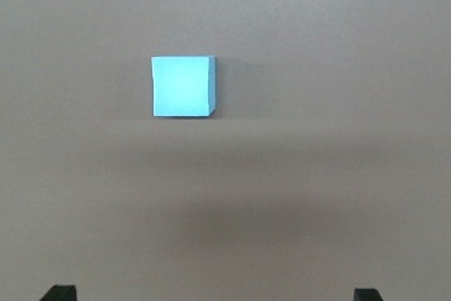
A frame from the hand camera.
width of the blue block in scene: 0.063 metres.
